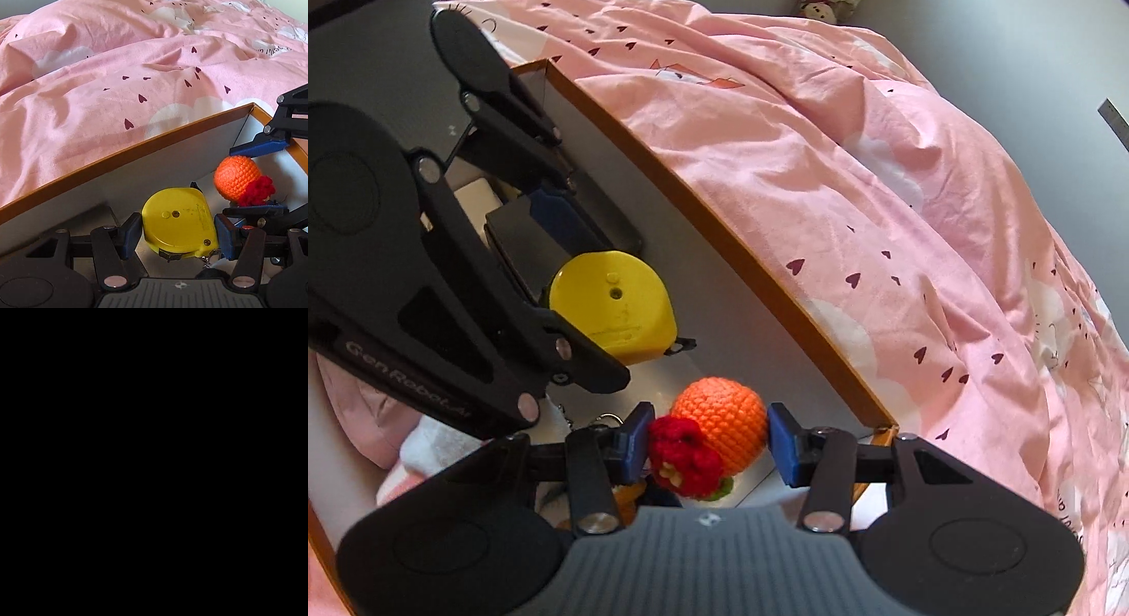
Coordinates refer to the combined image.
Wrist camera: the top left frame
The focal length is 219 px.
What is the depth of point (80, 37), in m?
0.359
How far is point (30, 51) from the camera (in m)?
0.326
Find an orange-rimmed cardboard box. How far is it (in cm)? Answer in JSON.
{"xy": [91, 166], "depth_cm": 13.8}
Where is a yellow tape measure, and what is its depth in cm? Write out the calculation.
Location: (179, 221)
Opposite edges: (143, 230), (213, 220)
Apparent span = √((213 − 143)² + (230 − 220)²) = 71 px
Actual span ≈ 4.7 cm
Depth = focal length × actual span ÷ apparent span = 219 × 4.7 ÷ 71 = 14.5 cm
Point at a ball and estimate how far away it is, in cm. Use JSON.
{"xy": [235, 178], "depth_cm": 16.9}
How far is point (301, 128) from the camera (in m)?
0.133
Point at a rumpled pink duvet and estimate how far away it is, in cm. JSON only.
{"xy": [91, 72], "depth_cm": 35.7}
